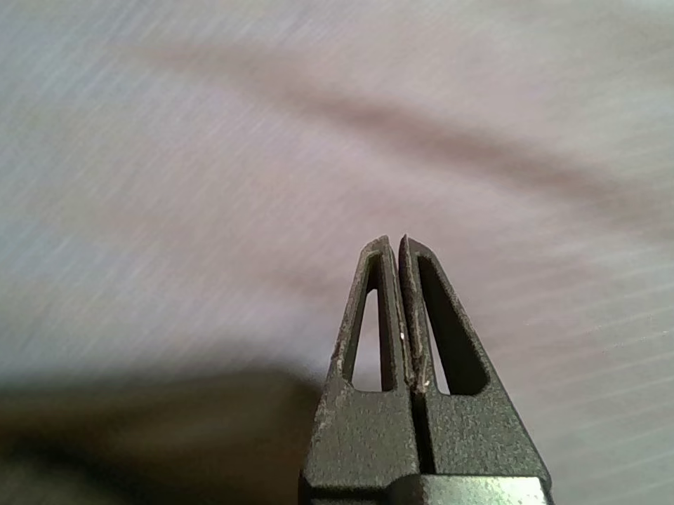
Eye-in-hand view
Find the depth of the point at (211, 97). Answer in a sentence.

Seen from the camera, the point at (211, 97) lies at a depth of 6.5 in.

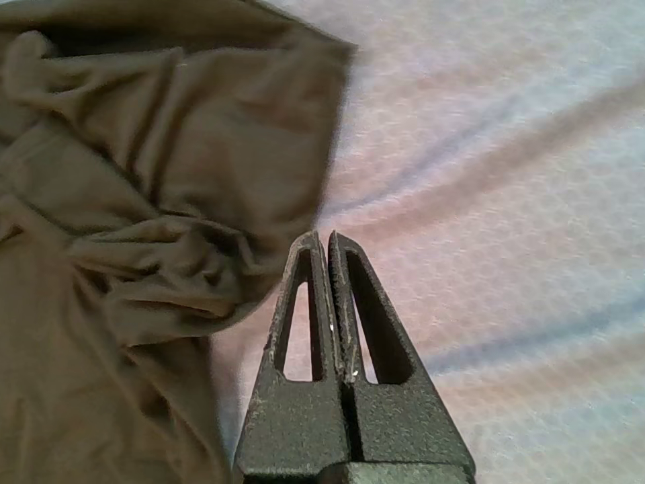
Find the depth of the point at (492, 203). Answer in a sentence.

Seen from the camera, the point at (492, 203) lies at a depth of 8.2 in.

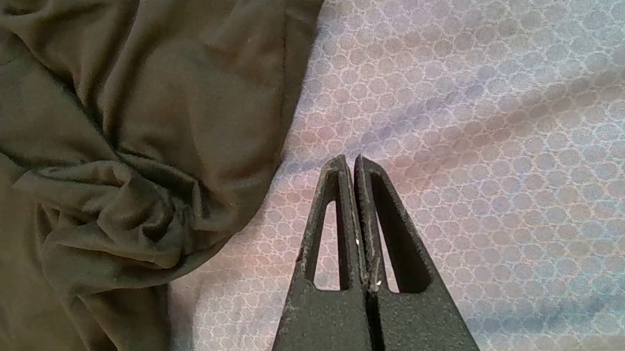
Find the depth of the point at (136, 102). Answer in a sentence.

Seen from the camera, the point at (136, 102) lies at a depth of 8.0 in.

